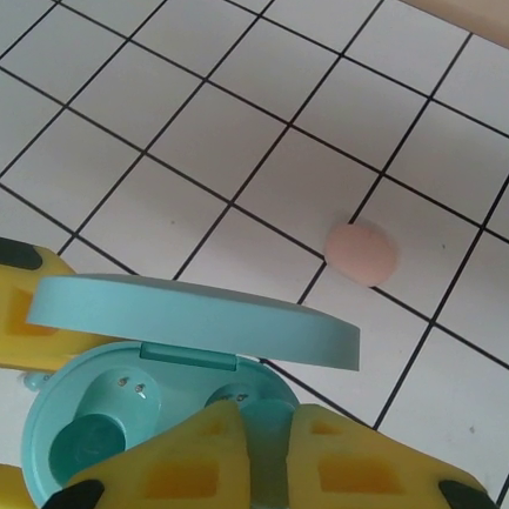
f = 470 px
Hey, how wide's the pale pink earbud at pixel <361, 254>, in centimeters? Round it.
The pale pink earbud at pixel <361, 254>: about 6 cm.
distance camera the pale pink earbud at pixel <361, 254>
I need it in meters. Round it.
Looks like 0.38 m.
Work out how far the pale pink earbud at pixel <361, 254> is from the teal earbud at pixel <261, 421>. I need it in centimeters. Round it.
Roughly 31 cm in a straight line.
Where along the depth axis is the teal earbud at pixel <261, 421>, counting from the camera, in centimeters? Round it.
It's about 8 cm away.
